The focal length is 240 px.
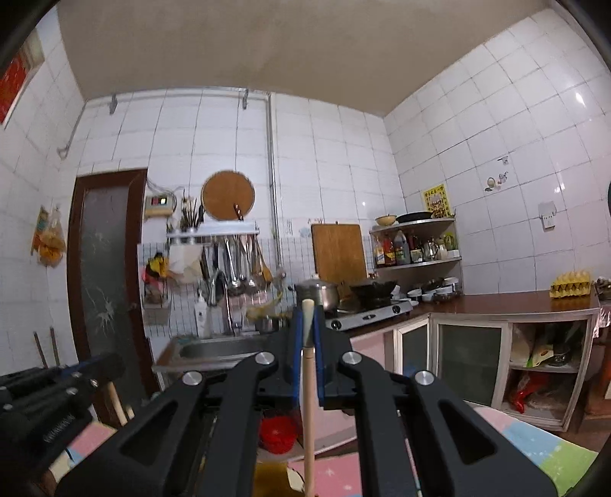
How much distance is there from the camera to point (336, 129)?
78.67 inches

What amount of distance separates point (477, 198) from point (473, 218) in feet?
0.553

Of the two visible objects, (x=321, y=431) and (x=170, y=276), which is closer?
(x=321, y=431)

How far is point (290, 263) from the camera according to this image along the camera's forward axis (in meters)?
1.605

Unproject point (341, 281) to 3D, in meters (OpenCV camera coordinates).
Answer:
(0.270, 0.234, 1.772)

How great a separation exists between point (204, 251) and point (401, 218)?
150.0 centimetres

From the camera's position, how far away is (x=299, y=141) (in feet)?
5.946

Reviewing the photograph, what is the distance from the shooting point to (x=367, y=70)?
5.168 ft

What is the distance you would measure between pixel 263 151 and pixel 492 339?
1.955 metres

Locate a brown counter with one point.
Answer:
[508,302]

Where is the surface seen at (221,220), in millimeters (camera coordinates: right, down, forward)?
(-555, -198, 1459)

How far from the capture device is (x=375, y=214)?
2005 mm

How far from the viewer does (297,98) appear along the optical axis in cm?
188.8

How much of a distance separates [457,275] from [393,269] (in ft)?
1.862

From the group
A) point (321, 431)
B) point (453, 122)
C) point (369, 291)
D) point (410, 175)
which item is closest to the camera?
point (321, 431)

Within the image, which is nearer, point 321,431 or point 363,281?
point 321,431

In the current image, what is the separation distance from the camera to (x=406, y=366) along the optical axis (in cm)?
120.8

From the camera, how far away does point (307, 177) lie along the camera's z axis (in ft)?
5.863
